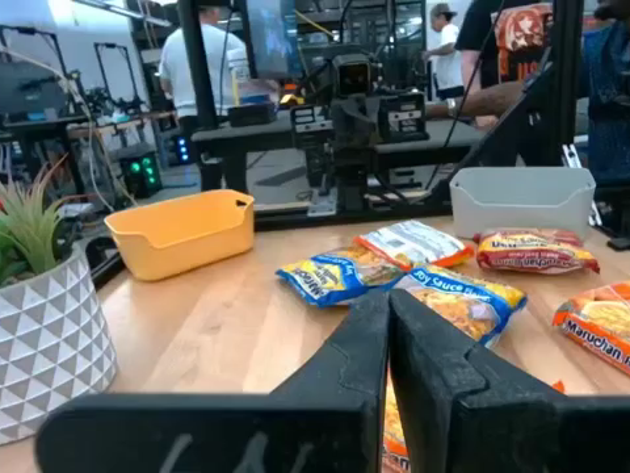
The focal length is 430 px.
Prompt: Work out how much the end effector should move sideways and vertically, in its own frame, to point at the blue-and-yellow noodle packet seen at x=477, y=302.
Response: Right 10.1 cm / down 12.5 cm.

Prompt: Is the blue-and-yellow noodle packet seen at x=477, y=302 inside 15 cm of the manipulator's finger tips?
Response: No.

